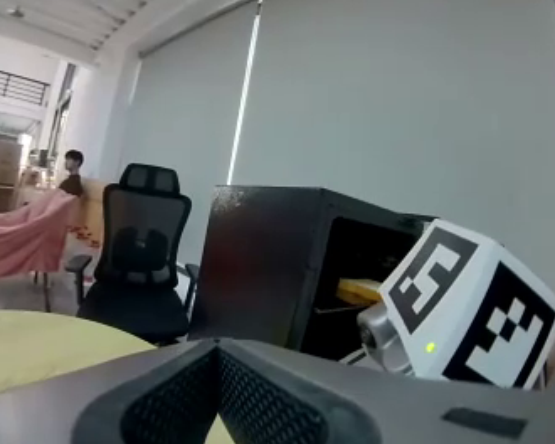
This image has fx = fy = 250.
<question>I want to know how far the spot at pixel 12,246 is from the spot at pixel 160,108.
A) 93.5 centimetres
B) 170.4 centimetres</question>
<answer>B) 170.4 centimetres</answer>
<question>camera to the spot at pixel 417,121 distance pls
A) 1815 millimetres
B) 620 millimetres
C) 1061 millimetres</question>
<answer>C) 1061 millimetres</answer>
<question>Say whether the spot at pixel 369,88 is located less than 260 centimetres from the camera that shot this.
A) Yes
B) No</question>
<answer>A) Yes</answer>
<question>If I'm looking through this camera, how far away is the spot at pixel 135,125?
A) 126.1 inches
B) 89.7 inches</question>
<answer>B) 89.7 inches</answer>
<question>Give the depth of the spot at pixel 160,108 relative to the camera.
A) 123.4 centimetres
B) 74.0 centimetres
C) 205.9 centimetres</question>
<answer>C) 205.9 centimetres</answer>
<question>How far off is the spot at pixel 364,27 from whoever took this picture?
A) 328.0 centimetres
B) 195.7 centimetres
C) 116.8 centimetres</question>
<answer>C) 116.8 centimetres</answer>
